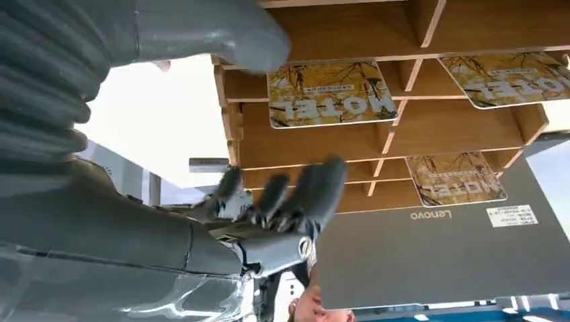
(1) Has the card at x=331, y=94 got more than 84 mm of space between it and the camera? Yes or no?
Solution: yes
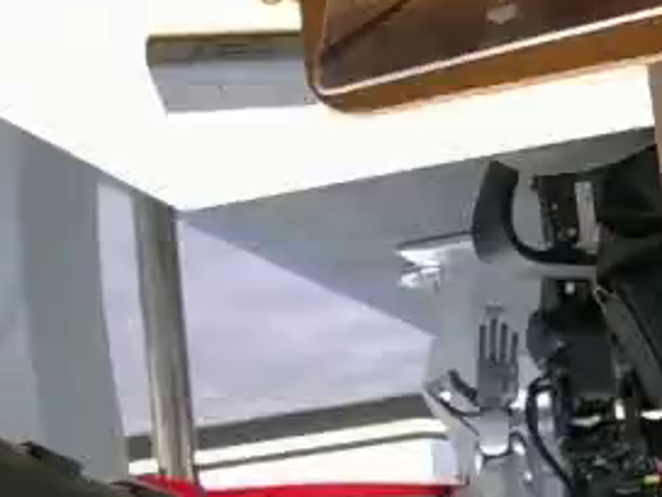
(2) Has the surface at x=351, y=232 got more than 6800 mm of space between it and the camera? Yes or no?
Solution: no
